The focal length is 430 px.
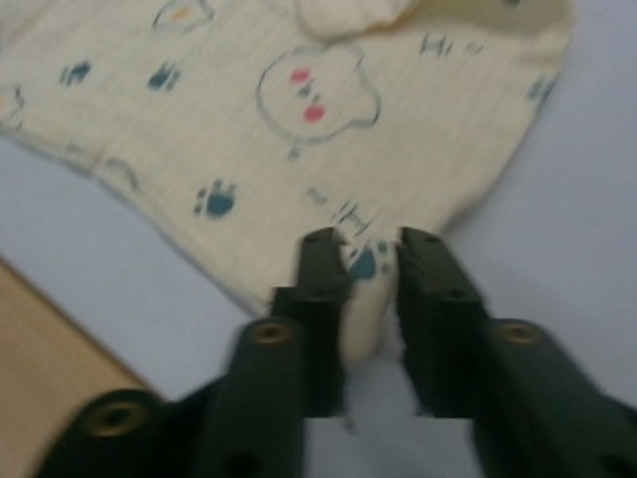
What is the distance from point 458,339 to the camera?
0.072 m

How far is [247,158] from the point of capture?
16.3cm

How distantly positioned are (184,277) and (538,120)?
0.138m

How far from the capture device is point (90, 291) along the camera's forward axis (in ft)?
0.502

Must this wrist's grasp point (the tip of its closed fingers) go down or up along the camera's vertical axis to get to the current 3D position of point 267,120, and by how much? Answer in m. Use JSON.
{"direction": "up", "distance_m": 0.055}

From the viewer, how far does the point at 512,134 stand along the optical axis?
14.9cm

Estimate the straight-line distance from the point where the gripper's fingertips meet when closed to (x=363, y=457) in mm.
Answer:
51

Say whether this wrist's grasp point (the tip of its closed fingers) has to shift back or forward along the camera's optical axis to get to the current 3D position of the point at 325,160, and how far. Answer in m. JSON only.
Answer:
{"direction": "forward", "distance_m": 0.043}

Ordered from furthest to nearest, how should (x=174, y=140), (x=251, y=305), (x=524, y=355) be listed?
(x=174, y=140) > (x=251, y=305) > (x=524, y=355)

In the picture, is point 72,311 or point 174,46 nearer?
point 72,311

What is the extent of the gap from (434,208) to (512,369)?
3.11 inches

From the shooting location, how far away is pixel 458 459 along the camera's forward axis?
11.4 centimetres

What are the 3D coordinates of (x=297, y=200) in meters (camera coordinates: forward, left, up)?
(0.145, 0.007, 0.013)

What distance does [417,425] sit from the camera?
119 millimetres

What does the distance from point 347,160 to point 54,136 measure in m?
0.131

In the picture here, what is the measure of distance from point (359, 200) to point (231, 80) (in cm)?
8.7

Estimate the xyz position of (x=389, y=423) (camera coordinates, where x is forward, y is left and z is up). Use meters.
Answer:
(0.121, -0.020, -0.052)

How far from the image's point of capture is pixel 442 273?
0.265 feet

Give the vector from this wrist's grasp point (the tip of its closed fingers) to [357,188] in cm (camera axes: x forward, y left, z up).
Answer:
(3.0, -0.1, 2.5)

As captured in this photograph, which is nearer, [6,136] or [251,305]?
[251,305]

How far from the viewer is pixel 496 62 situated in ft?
0.539

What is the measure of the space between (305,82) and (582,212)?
0.113m

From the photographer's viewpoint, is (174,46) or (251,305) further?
(174,46)

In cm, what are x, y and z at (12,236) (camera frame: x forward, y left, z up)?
(17.2, 12.0, 0.1)

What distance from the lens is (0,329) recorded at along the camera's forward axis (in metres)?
0.157

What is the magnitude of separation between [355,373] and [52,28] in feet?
0.749

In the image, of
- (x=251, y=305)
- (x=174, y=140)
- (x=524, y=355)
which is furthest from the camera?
(x=174, y=140)
